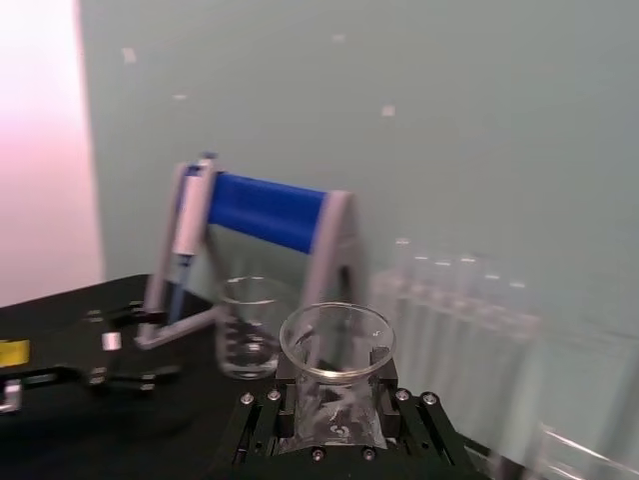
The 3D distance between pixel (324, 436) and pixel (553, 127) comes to 34.4 centimeters.
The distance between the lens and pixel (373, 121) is 46.7 centimeters.
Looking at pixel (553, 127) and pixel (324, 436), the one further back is pixel (553, 127).
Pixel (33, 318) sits 65.1 centimeters from the camera.
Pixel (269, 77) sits 55.9 centimeters from the camera.
